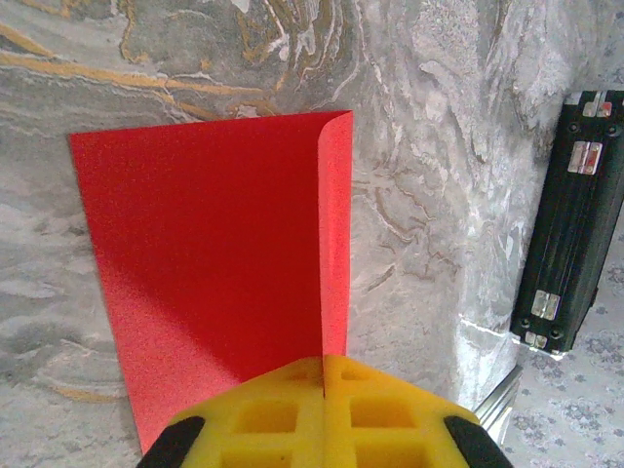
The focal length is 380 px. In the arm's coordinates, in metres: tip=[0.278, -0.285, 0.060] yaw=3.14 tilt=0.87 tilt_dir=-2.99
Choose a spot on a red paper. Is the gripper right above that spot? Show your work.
Red paper: at (217, 219)
Spot straight below the gripper: (223, 321)
Gap right in the image ≈ 0.001 m
Gap up in the image ≈ 0.033 m
Image right, in the arm's axes = (cos(yaw), sin(yaw)) = (cos(3.14), sin(3.14)) = (-1.000, 0.002)
Image up, in the arm's axes = (-sin(yaw), cos(yaw)) = (-0.002, -1.000)
Move = gap right × image right + gap up × image up = 0.001 × (-1.000, 0.002) + 0.033 × (-0.002, -1.000) = (-0.001, -0.033) m
New position = tip + move = (0.278, -0.285) + (-0.001, -0.033) = (0.277, -0.318) m
Distance to move = √((-0.001)² + (-0.033)²) = 0.033 m
Lined up (within 0.02 m)? 0.033 ≥ 0.02, so no
